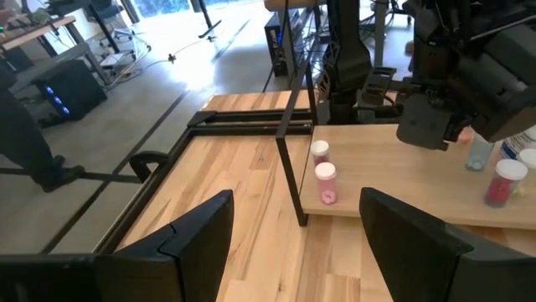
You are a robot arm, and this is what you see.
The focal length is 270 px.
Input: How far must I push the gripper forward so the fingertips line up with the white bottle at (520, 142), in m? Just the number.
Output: 0.235
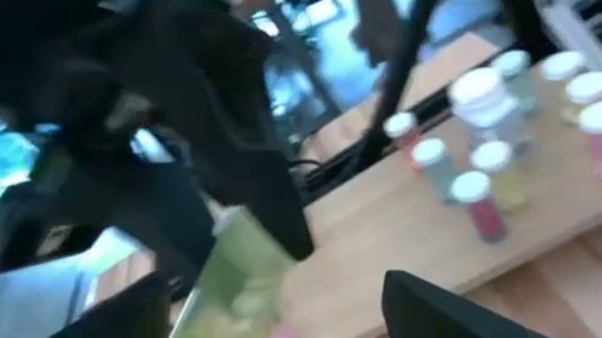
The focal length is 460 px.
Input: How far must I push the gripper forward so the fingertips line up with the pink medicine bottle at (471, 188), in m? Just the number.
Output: 0.237
